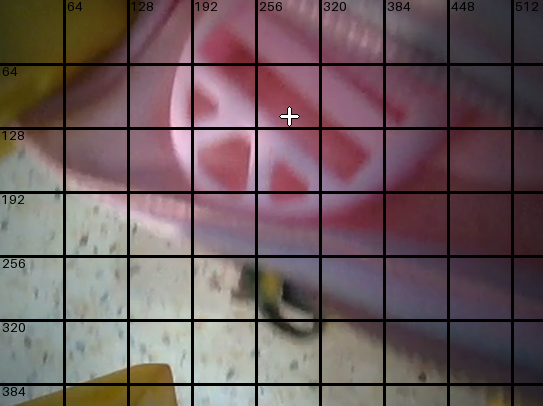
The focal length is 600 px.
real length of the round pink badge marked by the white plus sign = 0.028 m
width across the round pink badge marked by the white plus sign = 0.019 m
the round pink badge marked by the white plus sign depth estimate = 0.065 m
